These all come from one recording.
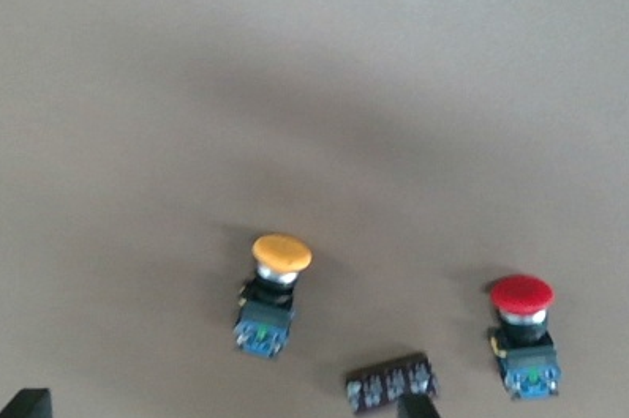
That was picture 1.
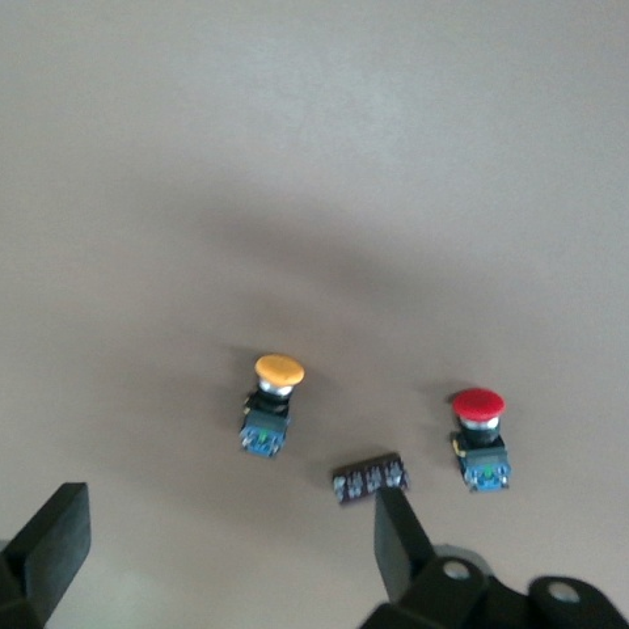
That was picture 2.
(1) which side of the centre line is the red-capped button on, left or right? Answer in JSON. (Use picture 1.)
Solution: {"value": "right"}
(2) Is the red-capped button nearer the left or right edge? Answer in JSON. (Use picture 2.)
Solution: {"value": "right"}
